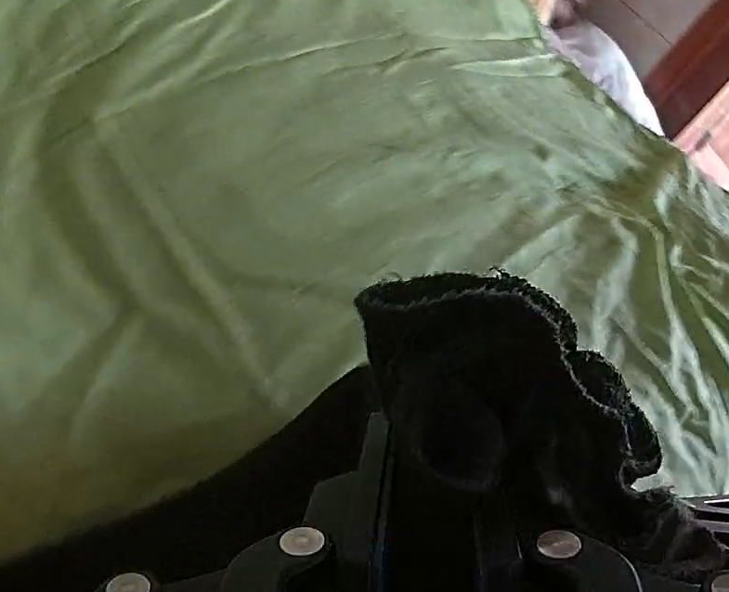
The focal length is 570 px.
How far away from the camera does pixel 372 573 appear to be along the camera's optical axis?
0.247 ft

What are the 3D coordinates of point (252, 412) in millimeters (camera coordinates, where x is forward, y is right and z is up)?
(228, -47, -48)

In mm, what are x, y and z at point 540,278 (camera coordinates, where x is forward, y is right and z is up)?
(352, 112, 11)

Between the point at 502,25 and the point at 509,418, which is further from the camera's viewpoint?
the point at 502,25

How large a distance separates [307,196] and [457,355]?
22.0cm

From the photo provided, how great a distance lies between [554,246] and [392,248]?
136mm

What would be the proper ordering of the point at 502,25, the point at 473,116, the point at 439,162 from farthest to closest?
the point at 502,25, the point at 473,116, the point at 439,162

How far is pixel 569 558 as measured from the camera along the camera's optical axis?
7.3cm

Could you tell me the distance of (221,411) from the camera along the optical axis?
0.732ft

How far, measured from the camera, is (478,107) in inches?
17.56

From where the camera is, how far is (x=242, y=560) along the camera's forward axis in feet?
0.251

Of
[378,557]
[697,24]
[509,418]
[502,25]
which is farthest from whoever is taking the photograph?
[697,24]

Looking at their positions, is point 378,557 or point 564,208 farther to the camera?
point 564,208

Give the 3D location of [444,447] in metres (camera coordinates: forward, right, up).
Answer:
(0.098, 0.014, -0.027)

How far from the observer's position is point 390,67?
42.0cm

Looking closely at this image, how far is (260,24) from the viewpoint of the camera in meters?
0.376

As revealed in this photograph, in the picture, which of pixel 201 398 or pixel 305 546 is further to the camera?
pixel 201 398

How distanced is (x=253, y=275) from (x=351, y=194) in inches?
3.41

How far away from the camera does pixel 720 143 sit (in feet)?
5.886

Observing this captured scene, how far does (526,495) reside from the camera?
101mm

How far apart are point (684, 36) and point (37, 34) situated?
181.3 centimetres

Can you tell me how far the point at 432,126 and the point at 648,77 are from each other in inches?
62.88

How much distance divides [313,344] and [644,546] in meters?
0.175
